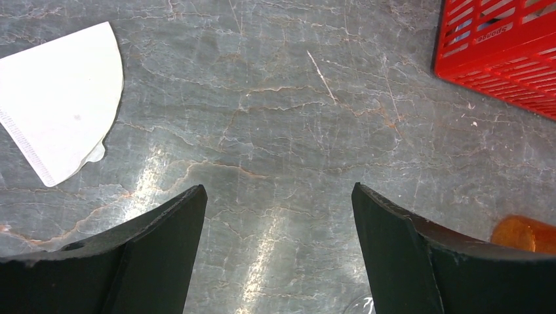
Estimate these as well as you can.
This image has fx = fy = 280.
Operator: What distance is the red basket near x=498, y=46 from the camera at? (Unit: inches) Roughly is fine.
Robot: 11 inches
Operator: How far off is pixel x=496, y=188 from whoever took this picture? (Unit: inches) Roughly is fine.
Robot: 15 inches
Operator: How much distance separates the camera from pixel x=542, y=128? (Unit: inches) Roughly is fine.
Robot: 17 inches
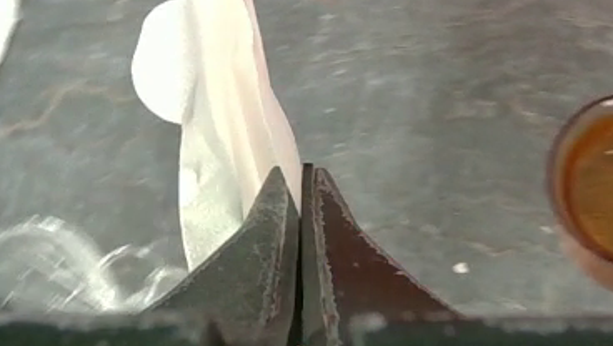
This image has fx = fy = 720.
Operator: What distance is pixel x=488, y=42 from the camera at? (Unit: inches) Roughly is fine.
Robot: 18 inches
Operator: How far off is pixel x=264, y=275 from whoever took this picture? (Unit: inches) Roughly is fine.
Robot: 4 inches
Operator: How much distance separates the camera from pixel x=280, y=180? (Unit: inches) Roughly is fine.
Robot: 5 inches
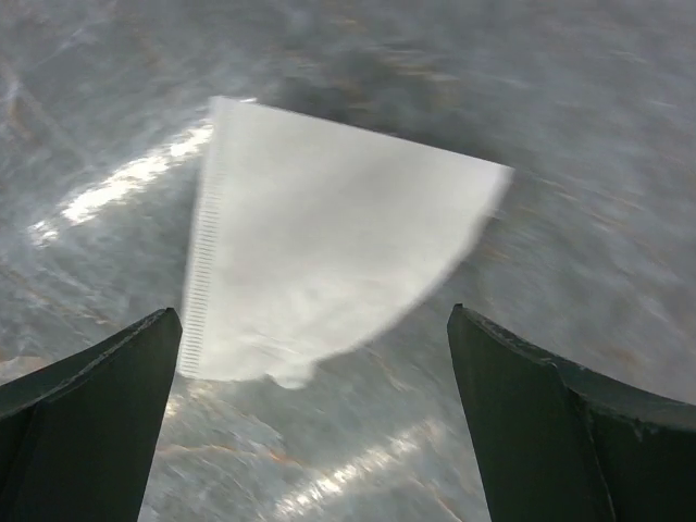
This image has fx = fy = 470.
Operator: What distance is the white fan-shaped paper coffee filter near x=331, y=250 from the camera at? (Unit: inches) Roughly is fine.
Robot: 8 inches
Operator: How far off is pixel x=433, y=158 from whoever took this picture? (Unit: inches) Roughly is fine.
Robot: 8 inches
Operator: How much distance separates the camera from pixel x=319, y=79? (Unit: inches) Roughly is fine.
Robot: 7 inches
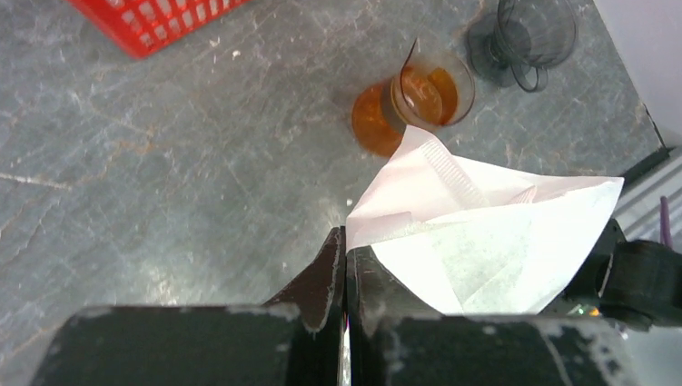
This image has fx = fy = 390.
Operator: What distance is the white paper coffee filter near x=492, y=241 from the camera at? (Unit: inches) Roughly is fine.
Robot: 6 inches
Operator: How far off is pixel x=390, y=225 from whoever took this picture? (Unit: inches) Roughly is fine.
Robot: 5 inches
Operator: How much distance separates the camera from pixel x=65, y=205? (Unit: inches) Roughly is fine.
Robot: 15 inches
